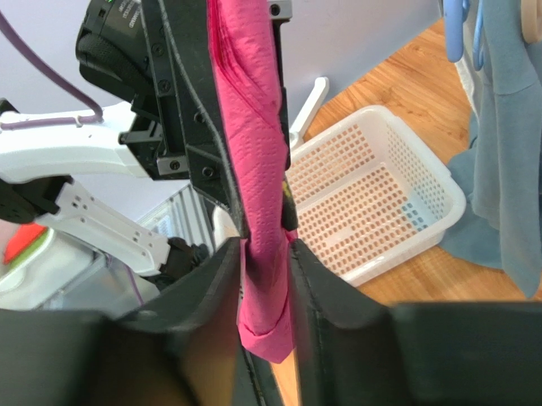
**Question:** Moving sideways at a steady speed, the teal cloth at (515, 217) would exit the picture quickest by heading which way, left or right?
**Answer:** right

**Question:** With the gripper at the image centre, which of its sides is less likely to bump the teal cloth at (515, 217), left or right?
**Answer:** left

